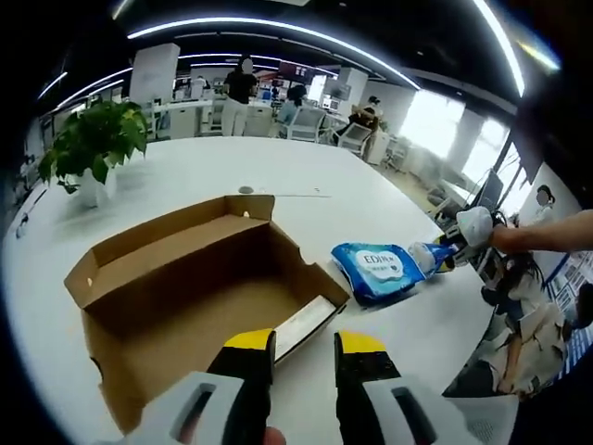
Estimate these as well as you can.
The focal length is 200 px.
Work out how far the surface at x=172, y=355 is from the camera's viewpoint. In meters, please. The camera is 0.174 meters from the surface at x=172, y=355.
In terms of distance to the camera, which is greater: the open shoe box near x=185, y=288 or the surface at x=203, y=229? Farther: the surface at x=203, y=229
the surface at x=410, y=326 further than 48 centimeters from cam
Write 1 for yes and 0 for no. 0
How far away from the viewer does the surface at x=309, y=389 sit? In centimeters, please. Approximately 19.6 centimeters.
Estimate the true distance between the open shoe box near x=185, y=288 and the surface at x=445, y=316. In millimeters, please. The distance is about 494 millimeters.
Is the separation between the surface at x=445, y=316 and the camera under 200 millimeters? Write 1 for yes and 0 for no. 0
